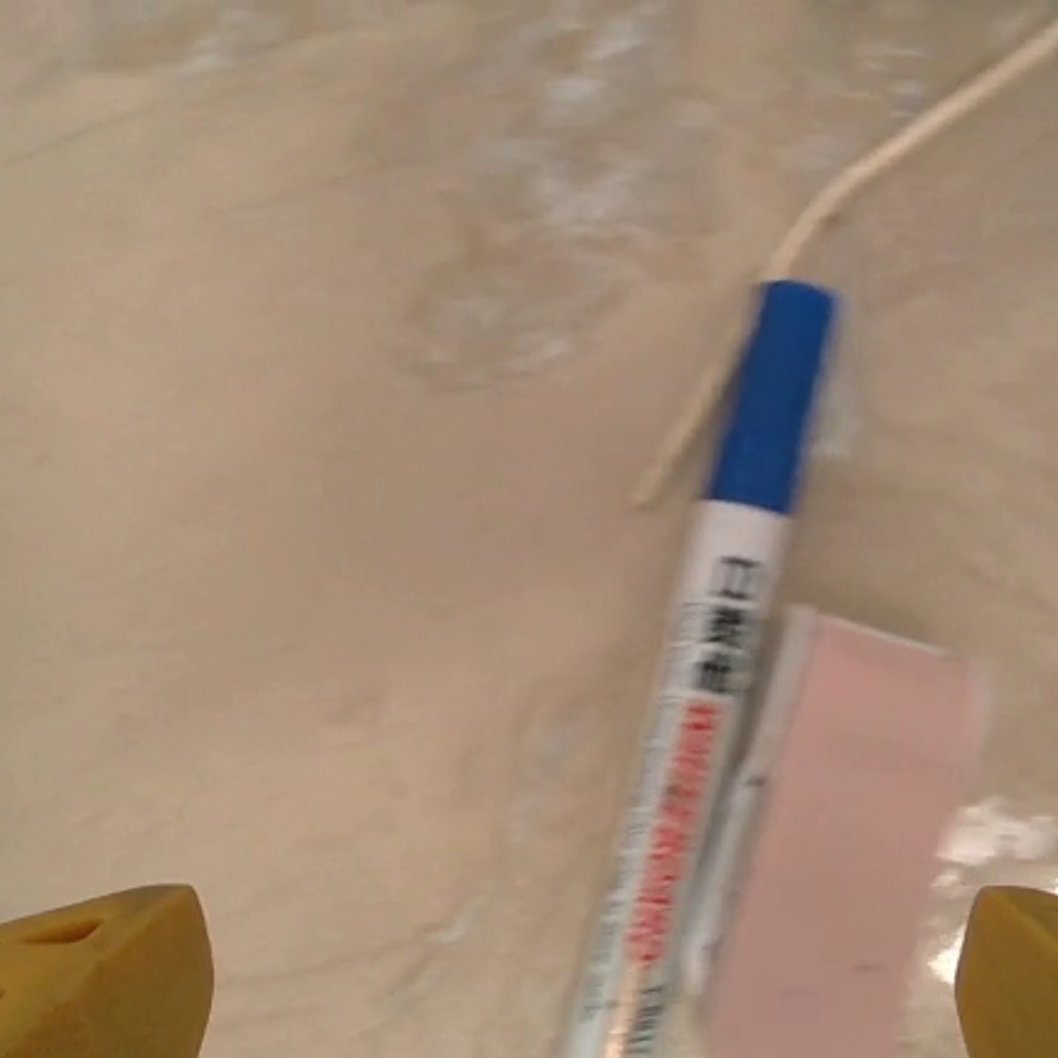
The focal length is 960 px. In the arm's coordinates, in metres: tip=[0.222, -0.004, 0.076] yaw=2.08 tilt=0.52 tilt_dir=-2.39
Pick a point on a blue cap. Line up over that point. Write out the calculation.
Blue cap: at (771, 399)
Spot straight below the gripper: (646, 836)
Offset right in the picture ≈ 0.020 m
Offset up in the picture ≈ 0.065 m
Picture right, in the arm's axes = (cos(yaw), sin(yaw)) = (cos(2.08), sin(2.08)) = (-0.487, 0.873)
Picture up, in the arm's axes = (-sin(yaw), cos(yaw)) = (-0.873, -0.487)
Move = offset right × picture right + offset up × picture up = 0.020 × (-0.487, 0.873) + 0.065 × (-0.873, -0.487) = (-0.066, -0.014) m
Goal = tip + move = (0.222, -0.004) + (-0.066, -0.014) = (0.156, -0.018) m
Distance to move = √((-0.066)² + (-0.014)²) = 0.067 m
Lined up to begin with (within 0.02 m)? 0.067 ≥ 0.02, so no
